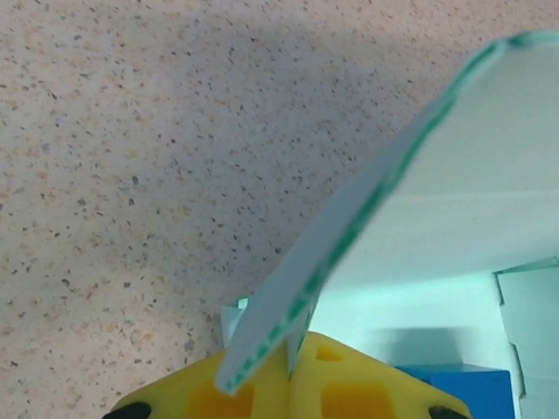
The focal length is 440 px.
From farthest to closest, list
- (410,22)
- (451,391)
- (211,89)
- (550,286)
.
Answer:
(410,22) > (211,89) > (550,286) > (451,391)

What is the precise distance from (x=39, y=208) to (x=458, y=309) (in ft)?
0.690

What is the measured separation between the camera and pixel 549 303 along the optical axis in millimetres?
207

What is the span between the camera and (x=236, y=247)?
0.223 meters

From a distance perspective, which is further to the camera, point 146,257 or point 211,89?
point 211,89

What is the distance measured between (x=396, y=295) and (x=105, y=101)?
18.1 centimetres

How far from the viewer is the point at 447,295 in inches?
9.05

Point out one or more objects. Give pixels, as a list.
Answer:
- paper box [510,149]

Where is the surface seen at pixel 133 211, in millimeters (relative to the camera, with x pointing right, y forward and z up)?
(-70, 215, -1)

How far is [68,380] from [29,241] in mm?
63

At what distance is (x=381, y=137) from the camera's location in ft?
0.904

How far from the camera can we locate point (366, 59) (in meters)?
0.297

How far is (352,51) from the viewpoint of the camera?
29.6 cm

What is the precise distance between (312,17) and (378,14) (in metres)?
0.055

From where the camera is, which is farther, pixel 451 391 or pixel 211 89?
pixel 211 89

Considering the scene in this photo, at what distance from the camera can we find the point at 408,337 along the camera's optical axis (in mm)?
219

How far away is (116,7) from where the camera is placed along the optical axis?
25.6 centimetres

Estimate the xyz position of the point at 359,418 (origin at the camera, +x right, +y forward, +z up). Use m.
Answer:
(0.013, 0.072, -0.034)
